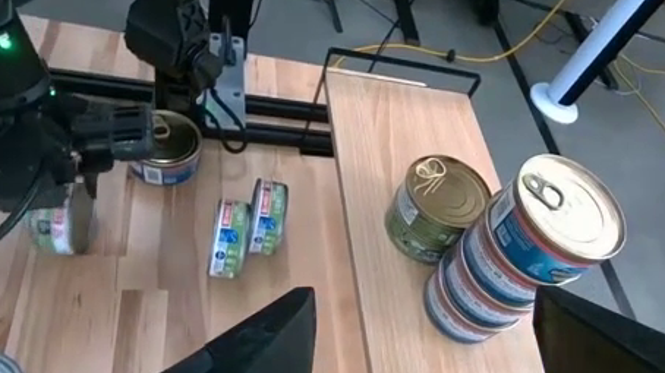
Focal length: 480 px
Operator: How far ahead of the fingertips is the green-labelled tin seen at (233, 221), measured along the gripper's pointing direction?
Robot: 13.9 inches
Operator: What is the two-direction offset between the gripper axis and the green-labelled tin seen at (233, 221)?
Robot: left: 6.6 inches, down: 4.4 inches
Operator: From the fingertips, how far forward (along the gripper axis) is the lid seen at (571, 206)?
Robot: 8.4 inches
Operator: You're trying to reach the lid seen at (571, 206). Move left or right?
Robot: right
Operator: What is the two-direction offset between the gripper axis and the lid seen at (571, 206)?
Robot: right: 4.6 inches, down: 1.9 inches
